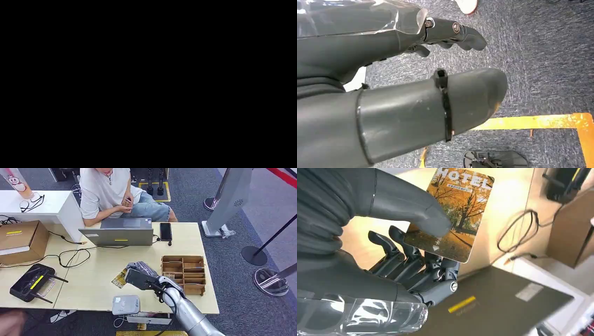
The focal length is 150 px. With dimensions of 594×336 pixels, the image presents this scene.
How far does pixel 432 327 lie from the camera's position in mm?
349

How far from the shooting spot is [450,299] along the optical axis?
1.404 feet

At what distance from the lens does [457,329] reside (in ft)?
1.07
